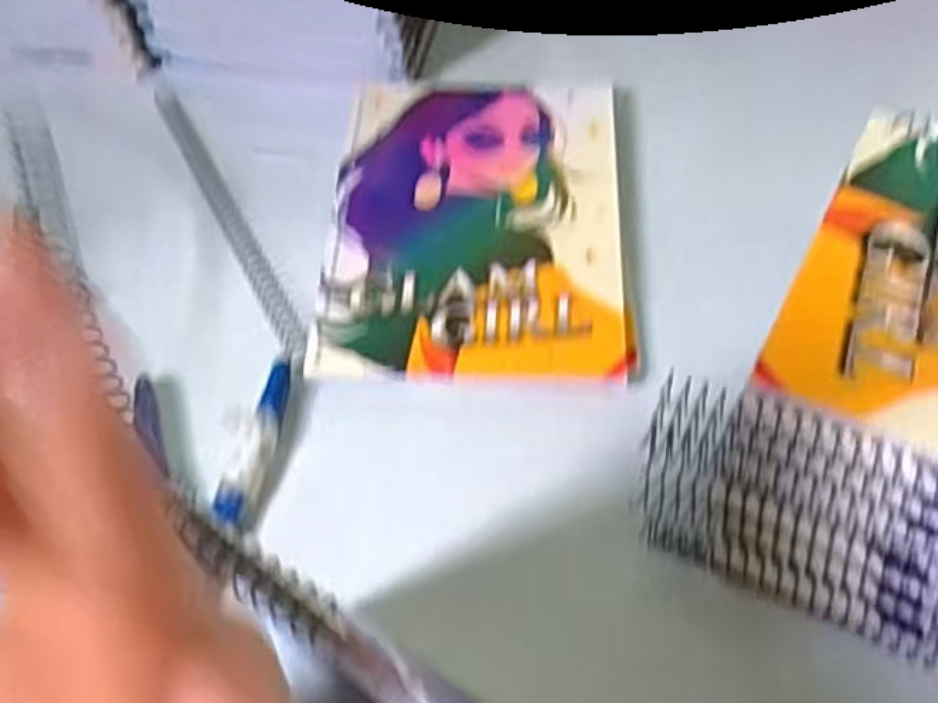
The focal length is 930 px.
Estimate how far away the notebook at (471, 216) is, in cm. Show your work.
Edge pixels: (308, 346), (637, 348)
True size ≈ 16.7 cm
Size in pixels = √((637 − 308)² + (348 − 346)²) = 329 px
Depth = focal length × true size ÷ size in pixels = 930 × 16.7 ÷ 329 = 47.2 cm
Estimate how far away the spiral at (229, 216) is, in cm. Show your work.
Edge pixels: (158, 77), (302, 355)
True size ≈ 16.5 cm
Size in pixels = √((302 − 158)² + (355 − 77)²) = 313 px
Depth = focal length × true size ÷ size in pixels = 930 × 16.5 ÷ 313 = 49.0 cm
